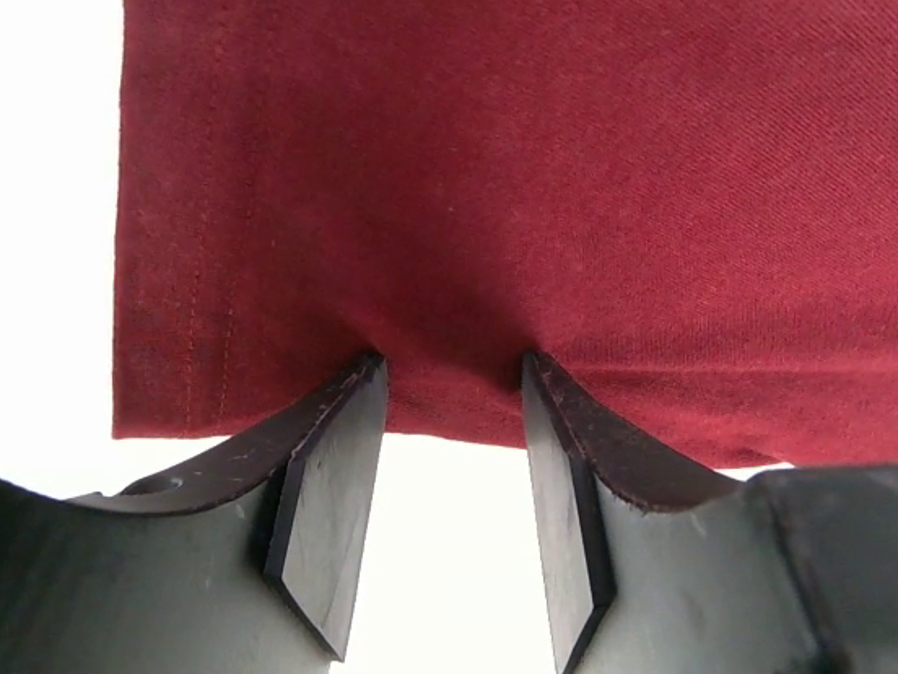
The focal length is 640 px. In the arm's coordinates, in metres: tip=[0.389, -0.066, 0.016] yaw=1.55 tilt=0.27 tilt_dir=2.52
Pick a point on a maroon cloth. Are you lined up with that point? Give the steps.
Maroon cloth: at (661, 137)
Spot straight below the gripper: (447, 357)
Offset right in the picture: about 0.044 m
Offset up in the picture: about 0.051 m
Picture right, in the arm's axes = (cos(yaw), sin(yaw)) = (cos(1.55), sin(1.55)) = (0.021, 1.000)
Picture up, in the arm's axes = (-sin(yaw), cos(yaw)) = (-1.000, 0.021)
Move = offset right * picture right + offset up * picture up = 0.044 * (0.021, 1.000) + 0.051 * (-1.000, 0.021) = (-0.050, 0.045) m
New position = tip + move = (0.389, -0.066) + (-0.050, 0.045) = (0.339, -0.021) m
Length of the move = sqrt((-0.050)^2 + 0.045^2) = 0.067 m
Lined up (within 0.02 m)? 0.067 >= 0.02, so no
